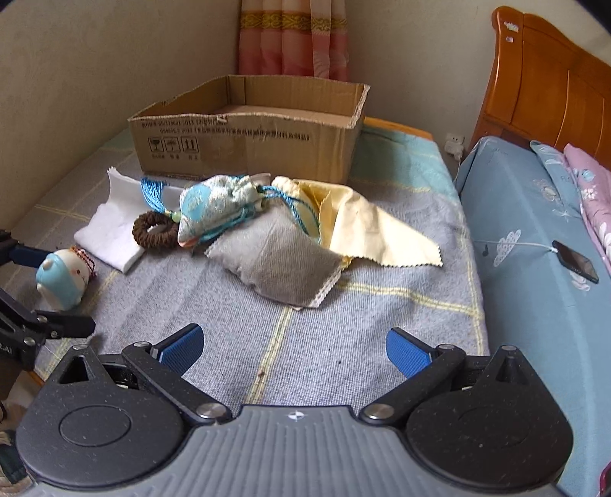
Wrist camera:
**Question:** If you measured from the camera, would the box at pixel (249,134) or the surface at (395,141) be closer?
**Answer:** box at pixel (249,134)

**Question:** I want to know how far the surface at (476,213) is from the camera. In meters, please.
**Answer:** 0.843

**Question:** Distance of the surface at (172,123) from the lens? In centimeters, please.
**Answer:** 25.3

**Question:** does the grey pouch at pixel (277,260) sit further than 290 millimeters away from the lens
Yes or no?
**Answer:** no

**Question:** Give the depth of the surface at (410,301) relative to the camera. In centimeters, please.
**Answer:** 20.0

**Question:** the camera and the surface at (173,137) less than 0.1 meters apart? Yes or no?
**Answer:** no

